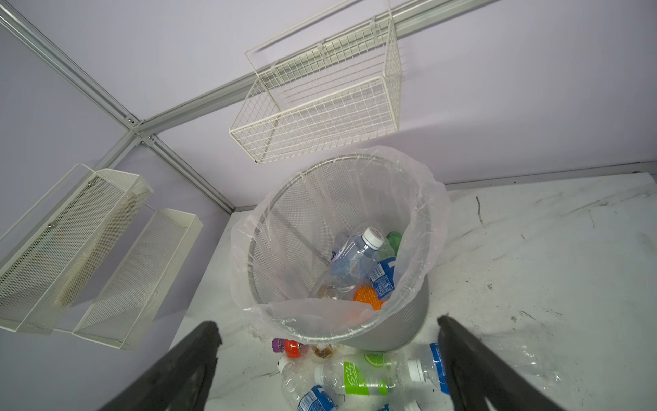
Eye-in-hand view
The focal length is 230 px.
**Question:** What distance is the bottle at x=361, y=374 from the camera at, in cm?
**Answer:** 39.9

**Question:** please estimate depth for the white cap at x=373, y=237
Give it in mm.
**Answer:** 370

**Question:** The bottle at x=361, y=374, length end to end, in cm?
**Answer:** 15.9

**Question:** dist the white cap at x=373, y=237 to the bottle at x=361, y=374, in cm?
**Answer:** 22.8

